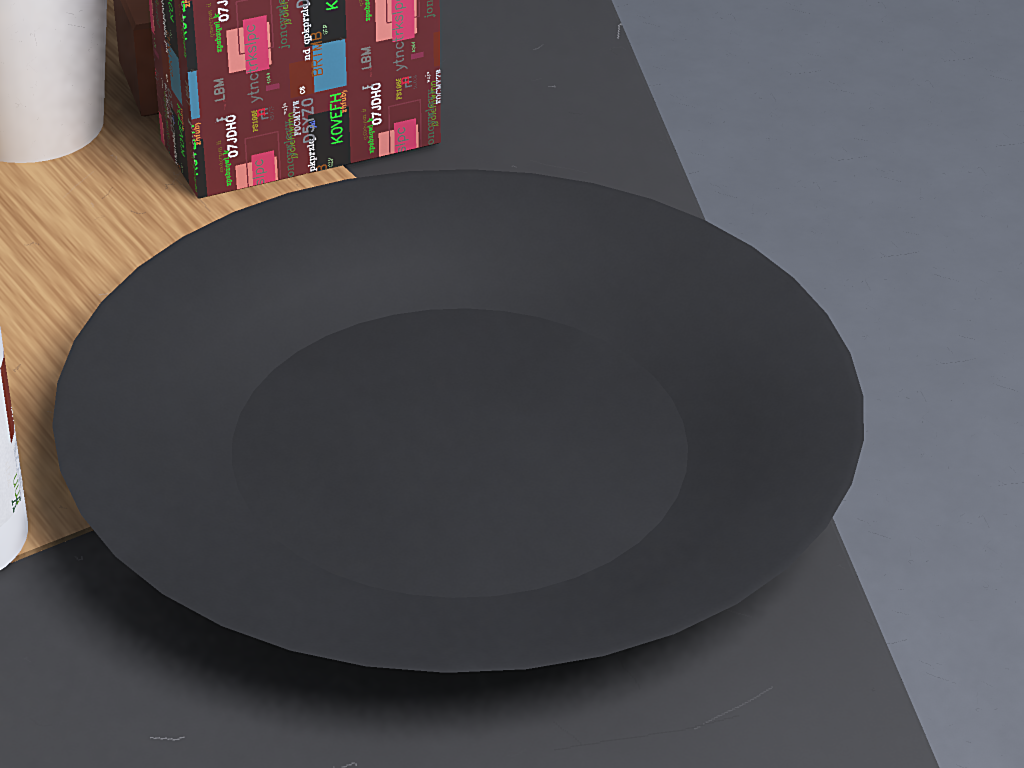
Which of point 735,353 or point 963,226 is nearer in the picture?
point 735,353

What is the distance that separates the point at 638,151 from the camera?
2.973 ft

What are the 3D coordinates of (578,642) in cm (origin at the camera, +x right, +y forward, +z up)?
(1.8, 66.9, -6.9)

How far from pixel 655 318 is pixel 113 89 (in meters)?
0.249

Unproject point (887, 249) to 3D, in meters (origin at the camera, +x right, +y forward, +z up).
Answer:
(0.369, 2.447, 0.132)

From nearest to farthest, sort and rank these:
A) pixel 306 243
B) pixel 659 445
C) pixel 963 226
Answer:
pixel 659 445 < pixel 306 243 < pixel 963 226

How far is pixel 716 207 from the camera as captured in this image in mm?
2502

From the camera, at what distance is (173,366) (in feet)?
2.551

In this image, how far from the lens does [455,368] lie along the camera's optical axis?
79.3cm

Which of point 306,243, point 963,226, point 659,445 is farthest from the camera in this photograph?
point 963,226

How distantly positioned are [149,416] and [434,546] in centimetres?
10.0

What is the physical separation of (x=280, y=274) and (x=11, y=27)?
133 millimetres

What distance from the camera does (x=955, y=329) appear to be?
2344 mm

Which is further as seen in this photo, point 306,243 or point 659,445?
point 306,243

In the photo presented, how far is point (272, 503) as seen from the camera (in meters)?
0.740

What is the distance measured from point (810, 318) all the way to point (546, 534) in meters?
0.118

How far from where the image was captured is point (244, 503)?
2.426ft

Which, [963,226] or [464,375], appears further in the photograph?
[963,226]

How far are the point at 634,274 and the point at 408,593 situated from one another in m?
0.161

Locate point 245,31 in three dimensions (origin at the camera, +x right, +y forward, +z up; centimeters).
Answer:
(-9.0, 84.3, 11.9)

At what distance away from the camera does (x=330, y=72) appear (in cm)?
86.7

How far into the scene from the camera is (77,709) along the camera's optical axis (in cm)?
68.0

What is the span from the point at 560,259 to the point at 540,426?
0.079 m
